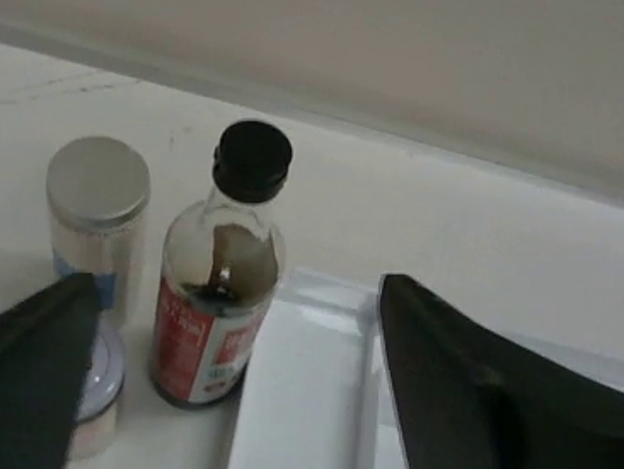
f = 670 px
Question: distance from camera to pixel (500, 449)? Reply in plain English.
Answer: Roughly 3.0 inches from the viewpoint.

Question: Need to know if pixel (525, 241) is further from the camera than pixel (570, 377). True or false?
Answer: True.

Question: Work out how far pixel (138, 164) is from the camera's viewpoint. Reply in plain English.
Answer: I'd estimate 14.8 inches.

